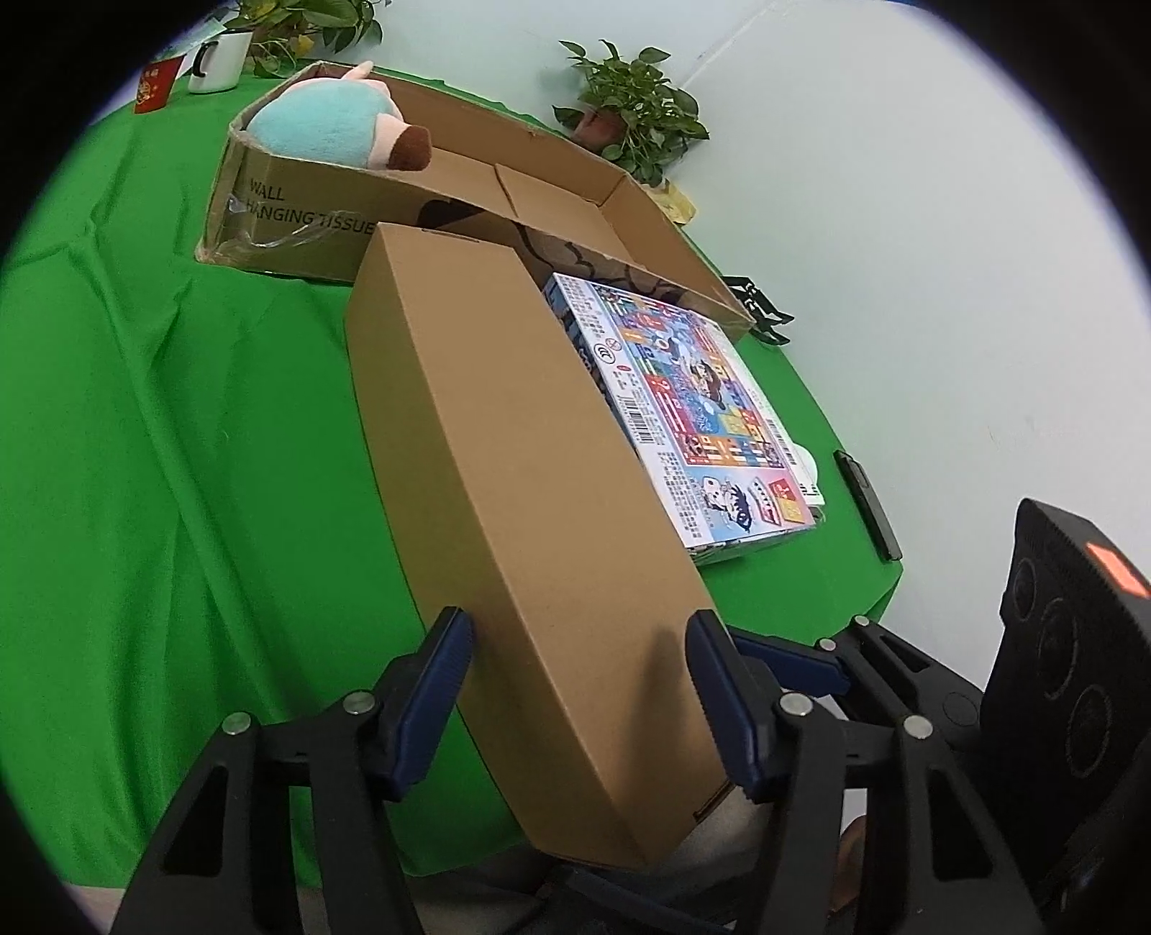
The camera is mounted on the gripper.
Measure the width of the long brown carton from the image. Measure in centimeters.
9.9 cm
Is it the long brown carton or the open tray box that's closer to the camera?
the long brown carton
